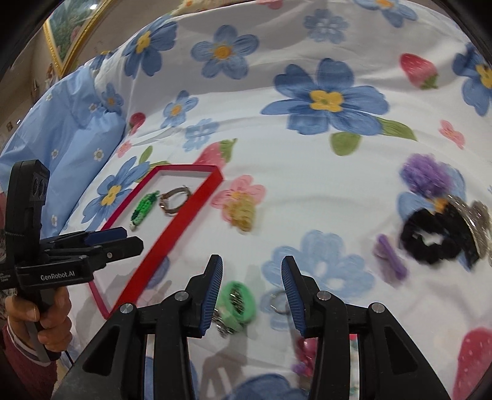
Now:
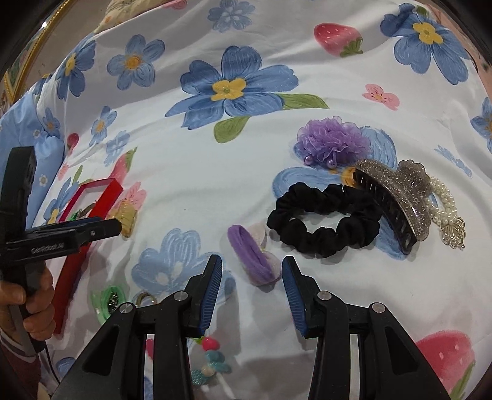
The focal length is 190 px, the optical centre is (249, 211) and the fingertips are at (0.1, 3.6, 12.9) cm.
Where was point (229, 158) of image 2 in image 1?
[353, 173]
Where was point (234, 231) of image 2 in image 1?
[383, 239]
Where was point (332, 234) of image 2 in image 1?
[441, 249]
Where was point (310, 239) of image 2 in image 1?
[427, 250]
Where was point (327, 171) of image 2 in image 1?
[424, 199]
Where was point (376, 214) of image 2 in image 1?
[461, 238]
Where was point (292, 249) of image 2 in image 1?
[412, 256]
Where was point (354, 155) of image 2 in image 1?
[443, 189]
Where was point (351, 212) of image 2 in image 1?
[447, 235]
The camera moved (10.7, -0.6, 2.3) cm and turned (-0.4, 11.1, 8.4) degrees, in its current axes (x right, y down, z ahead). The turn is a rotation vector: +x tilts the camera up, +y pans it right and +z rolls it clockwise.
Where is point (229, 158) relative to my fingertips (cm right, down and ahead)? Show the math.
Same point in image 1: (353, 173)
Lens distortion: too large to triangulate
Depth ≈ 22.0 cm
Right of the camera ≈ -2.4 cm
Down from the camera ≈ -6.3 cm
Offset = (right, down, depth) - fingertips = (-2.4, -6.3, 22.0) - (0.1, 3.6, 12.9) = (-2.5, -9.9, 9.1) cm
If I closed now, would that point be between the fingertips? no
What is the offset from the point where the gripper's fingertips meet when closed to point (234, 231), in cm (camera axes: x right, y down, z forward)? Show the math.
Same point in image 1: (383, 239)
Lens distortion: too large to triangulate
Depth ≈ 14.1 cm
Right of the camera = (x - centre x) × depth / focal length = (234 - 249) × 14.1 / 190 = -1.1 cm
Down from the camera = (y - centre y) × depth / focal length = (231 - 211) × 14.1 / 190 = 1.5 cm
Offset = (right, down, depth) - fingertips = (-1.1, 1.5, 14.1) - (0.1, 3.6, 12.9) = (-1.2, -2.1, 1.2) cm
If I closed now, would that point be between the fingertips? no
